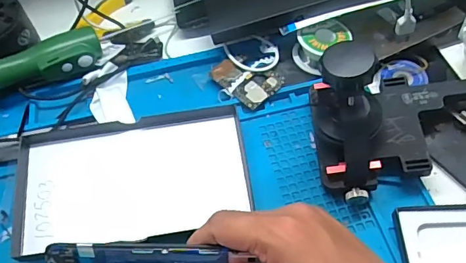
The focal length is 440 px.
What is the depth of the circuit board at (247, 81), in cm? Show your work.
Edge pixels: (217, 64), (272, 95)
Real size ≈ 6.3 cm
Apparent size = √((272 − 217)² + (95 − 64)²) = 63 px
Depth = focal length × real size / apparent size = 440 × 6.3 / 63 = 44.0 cm
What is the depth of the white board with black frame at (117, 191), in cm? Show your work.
Edge pixels: (13, 199), (245, 163)
Real size ≈ 20.6 cm
Apparent size = √((245 − 13)² + (199 − 163)²) = 235 px
Depth = focal length × real size / apparent size = 440 × 20.6 / 235 = 38.6 cm
